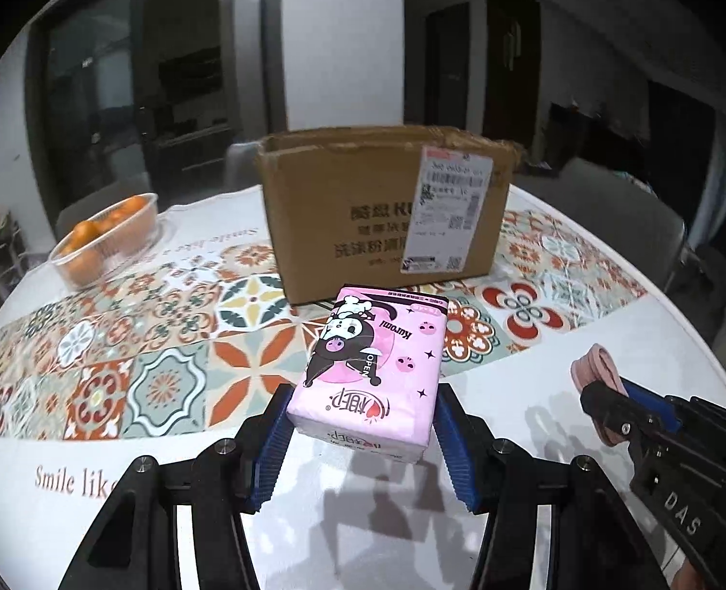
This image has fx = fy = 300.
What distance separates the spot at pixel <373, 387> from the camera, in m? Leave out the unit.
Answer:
0.103
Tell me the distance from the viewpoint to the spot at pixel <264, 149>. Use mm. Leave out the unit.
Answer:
241
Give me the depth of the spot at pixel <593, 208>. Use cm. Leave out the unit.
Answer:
49.6
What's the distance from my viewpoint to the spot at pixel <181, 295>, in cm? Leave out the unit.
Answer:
32.1
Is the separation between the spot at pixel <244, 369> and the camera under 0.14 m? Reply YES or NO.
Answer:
NO
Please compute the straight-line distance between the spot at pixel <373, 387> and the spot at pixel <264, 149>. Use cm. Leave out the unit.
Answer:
23.8
